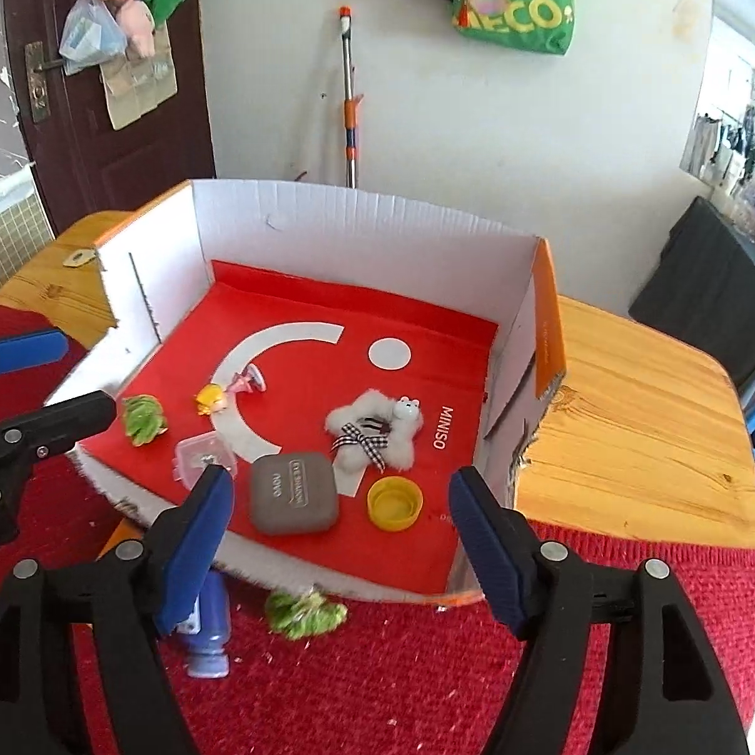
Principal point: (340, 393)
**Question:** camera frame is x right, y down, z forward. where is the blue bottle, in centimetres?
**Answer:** [-6.1, 12.7, 14.6]

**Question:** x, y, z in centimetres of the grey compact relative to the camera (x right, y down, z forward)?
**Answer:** [-2.3, 6.3, 19.5]

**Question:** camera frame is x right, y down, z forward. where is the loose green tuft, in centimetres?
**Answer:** [-1.5, 11.2, 15.5]

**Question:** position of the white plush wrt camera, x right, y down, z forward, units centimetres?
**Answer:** [2.3, 3.6, 22.8]

